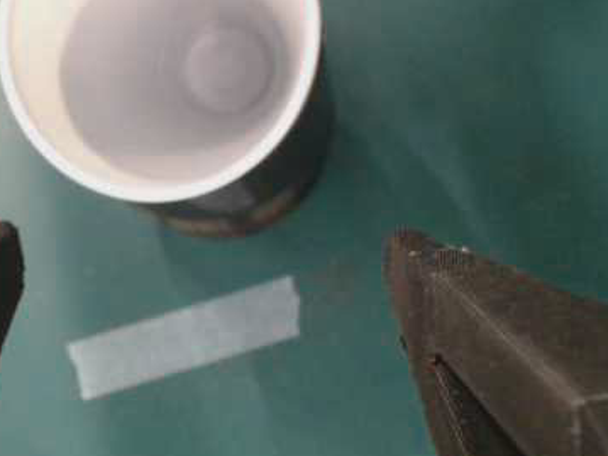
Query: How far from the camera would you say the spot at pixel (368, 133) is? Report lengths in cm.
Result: About 33.9 cm.
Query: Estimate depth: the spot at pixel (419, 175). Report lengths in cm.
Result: About 33.3 cm.
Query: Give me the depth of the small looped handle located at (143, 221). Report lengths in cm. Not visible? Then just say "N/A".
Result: N/A
